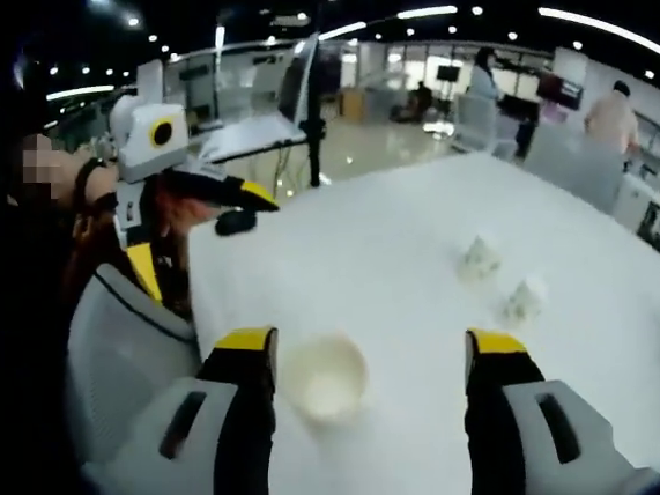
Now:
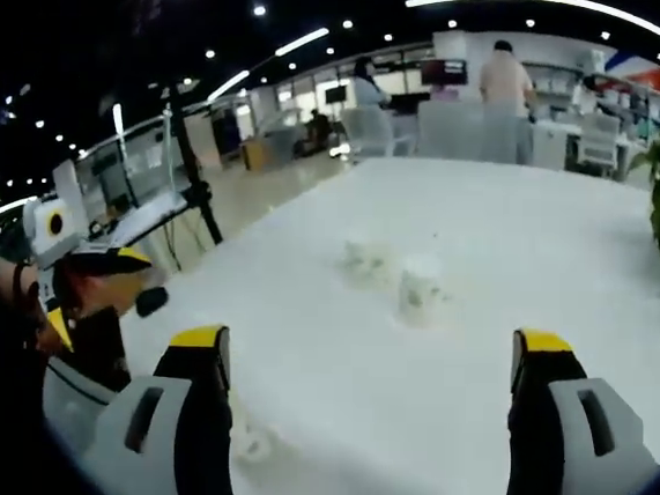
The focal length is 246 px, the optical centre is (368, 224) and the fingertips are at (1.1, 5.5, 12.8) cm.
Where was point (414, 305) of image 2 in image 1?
[517, 317]
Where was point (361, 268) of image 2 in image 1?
[477, 267]
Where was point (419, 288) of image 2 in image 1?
[526, 304]
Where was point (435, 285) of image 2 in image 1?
[541, 307]
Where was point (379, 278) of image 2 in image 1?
[487, 280]
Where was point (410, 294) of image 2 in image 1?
[518, 306]
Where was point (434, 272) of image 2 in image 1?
[542, 296]
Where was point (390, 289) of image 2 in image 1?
[493, 293]
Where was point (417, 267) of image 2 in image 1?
[533, 286]
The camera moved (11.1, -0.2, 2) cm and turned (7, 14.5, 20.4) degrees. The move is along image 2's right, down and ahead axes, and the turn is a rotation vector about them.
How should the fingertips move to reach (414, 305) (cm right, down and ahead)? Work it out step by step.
In image 1: (517, 317)
Lens distortion: too large to triangulate
Estimated depth ≈ 28.3 cm
Right of the camera ≈ 5.5 cm
Down from the camera ≈ 9.9 cm
Offset = (right, down, depth) - fingertips = (5.5, 9.9, 28.3) - (1.1, 5.5, 12.8) = (4.4, 4.4, 15.5) cm
Between the fingers? no
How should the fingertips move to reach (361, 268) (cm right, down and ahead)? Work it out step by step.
In image 1: (477, 267)
Lens distortion: too large to triangulate
Estimated depth ≈ 35.4 cm
Right of the camera ≈ -1.1 cm
Down from the camera ≈ 6.5 cm
Offset = (right, down, depth) - fingertips = (-1.1, 6.5, 35.4) - (1.1, 5.5, 12.8) = (-2.2, 1.0, 22.6) cm
Between the fingers? no
